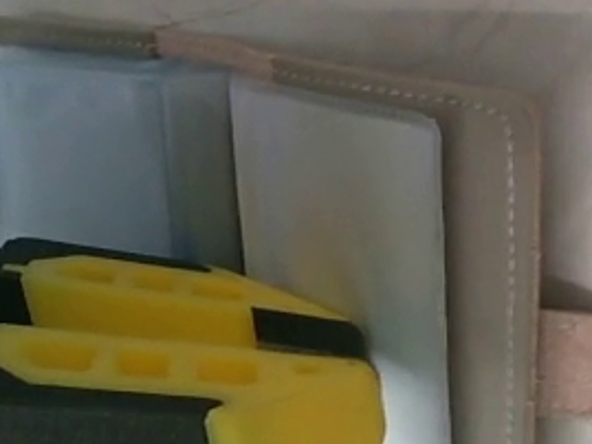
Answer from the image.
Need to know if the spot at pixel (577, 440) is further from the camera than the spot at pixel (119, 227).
no
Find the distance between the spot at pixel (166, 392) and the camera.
about 12.7 cm
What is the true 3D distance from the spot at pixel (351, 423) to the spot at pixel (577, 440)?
about 4.8 cm
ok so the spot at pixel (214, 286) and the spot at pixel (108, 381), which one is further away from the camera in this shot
the spot at pixel (214, 286)
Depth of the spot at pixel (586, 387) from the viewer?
about 15.6 cm
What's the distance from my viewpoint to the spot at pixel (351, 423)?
about 14.4 cm
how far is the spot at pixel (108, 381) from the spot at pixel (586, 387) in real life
about 8.4 cm
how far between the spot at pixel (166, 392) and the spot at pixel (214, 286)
about 4.9 cm
